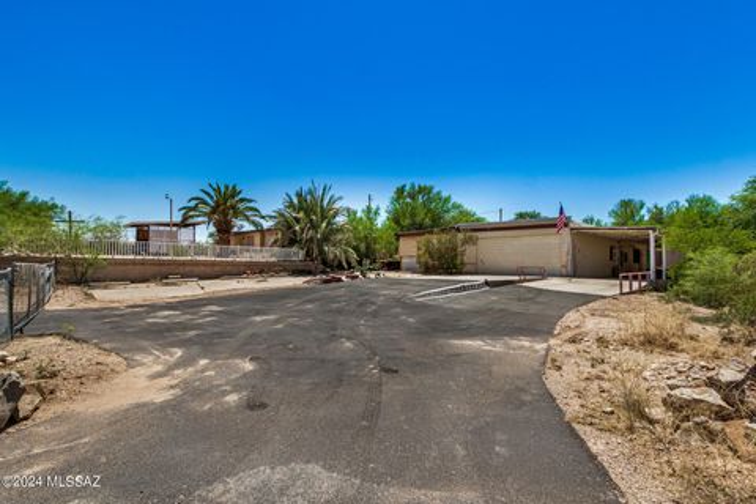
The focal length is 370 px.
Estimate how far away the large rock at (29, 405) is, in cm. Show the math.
Edge pixels: (40, 394), (18, 417)
True span ≈ 35.4 cm
Span in pixels = √((40 − 18)² + (417 − 394)²) = 32 px
Depth = focal length × true span ÷ span in pixels = 370 × 35.4 ÷ 32 = 409.3 cm
